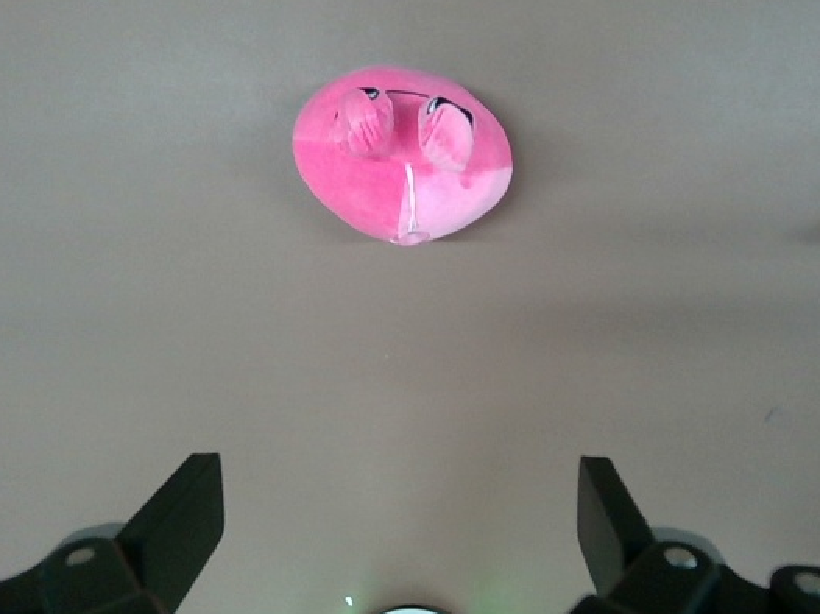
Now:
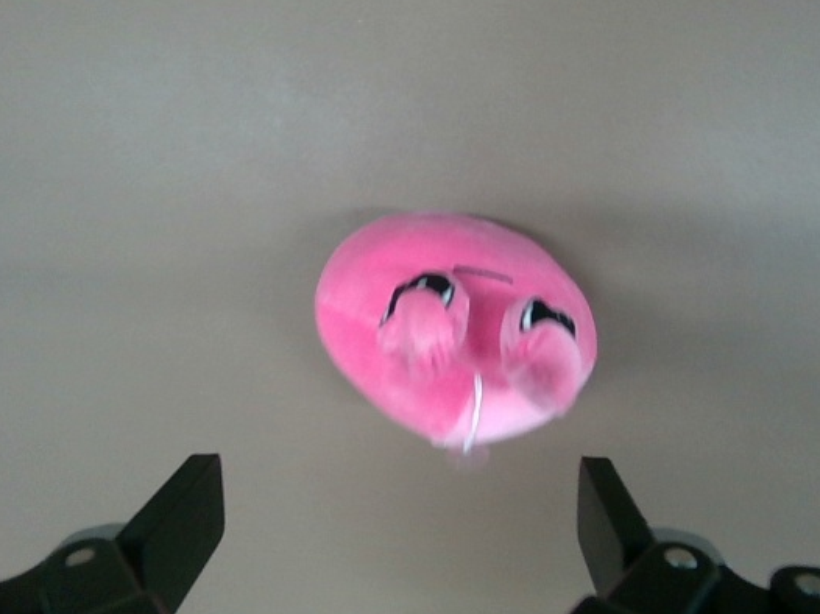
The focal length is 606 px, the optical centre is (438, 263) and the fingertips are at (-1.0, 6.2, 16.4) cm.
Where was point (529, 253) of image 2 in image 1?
[446, 83]
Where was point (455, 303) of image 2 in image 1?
[380, 99]
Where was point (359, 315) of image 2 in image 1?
[321, 138]
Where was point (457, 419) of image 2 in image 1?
[400, 205]
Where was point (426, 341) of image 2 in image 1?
[357, 120]
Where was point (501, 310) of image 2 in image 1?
[417, 110]
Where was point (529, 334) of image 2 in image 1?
[432, 114]
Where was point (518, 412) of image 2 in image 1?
[443, 192]
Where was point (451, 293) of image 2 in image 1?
[376, 94]
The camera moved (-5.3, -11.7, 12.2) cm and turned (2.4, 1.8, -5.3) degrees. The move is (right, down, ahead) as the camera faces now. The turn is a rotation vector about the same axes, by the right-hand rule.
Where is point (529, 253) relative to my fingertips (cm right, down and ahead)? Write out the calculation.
In image 1: (446, 83)
Lens distortion: small
Without the rotation = (446, 83) rotated by (-2.4, -1.8, 5.3) degrees = (442, 111)
Shift in y = 111 - 253 = -142 px
Pixels from centre = 111 - 263 = -152 px
Depth = (focal length * move down - pixels from centre * move ahead) / shift = (606 * (-11.7) - (-152) * 12.2) / (-142) = (-7090.2 - (-1854.4)) / (-142) = -5235.8 / (-142) = 36.9 cm
Right of the camera = (x - centre x) * depth / focal length = (529 - 438) * 36.9 / 606 = 5.5 cm
Down from the camera = (y - centre y) * depth / focal length = (253 - 263) * 36.9 / 606 = -0.6 cm
Offset = (right, down, depth) - fingertips = (5.5, -0.6, 36.9) - (-1.0, 6.2, 16.4) = (6.5, -6.8, 20.5) cm
Between the fingers? no
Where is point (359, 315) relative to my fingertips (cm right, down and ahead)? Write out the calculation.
In image 1: (321, 138)
Lens distortion: small
Without the rotation = (321, 138) rotated by (-2.4, -1.8, 5.3) degrees = (313, 152)
Shift in y = 152 - 315 = -163 px
Pixels from centre = 152 - 263 = -111 px
Depth = (focal length * move down - pixels from centre * move ahead) / shift = (606 * (-11.7) - (-111) * 12.2) / (-163) = (-7090.2 - (-1354.2)) / (-163) = -5736 / (-163) = 35.2 cm
Right of the camera = (x - centre x) * depth / focal length = (359 - 438) * 35.2 / 606 = -4.6 cm
Down from the camera = (y - centre y) * depth / focal length = (315 - 263) * 35.2 / 606 = 3.0 cm
Offset = (right, down, depth) - fingertips = (-4.6, 3.0, 35.2) - (-1.0, 6.2, 16.4) = (-3.6, -3.2, 18.8) cm
Between the fingers? no
